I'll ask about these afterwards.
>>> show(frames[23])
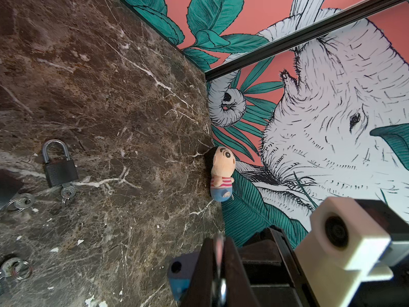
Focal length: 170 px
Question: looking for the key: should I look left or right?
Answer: left

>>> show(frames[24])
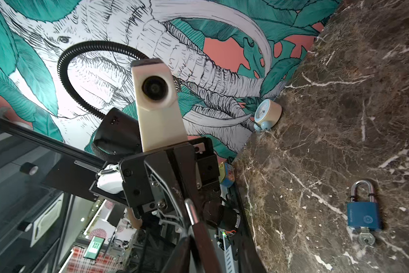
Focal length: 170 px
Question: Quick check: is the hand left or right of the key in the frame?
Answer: left

